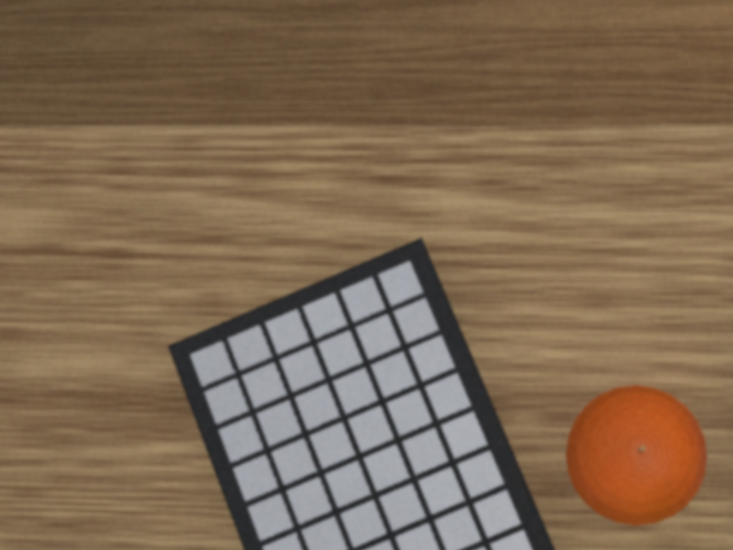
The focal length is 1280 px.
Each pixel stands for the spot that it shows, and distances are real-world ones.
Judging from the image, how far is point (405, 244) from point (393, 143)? I'd say 5.6 cm.
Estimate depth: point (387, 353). Somewhere near 58.8 cm.
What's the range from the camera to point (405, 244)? 60.0 cm, roughly.
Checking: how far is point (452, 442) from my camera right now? I'd say 57.3 cm.
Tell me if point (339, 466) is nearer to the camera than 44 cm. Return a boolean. False
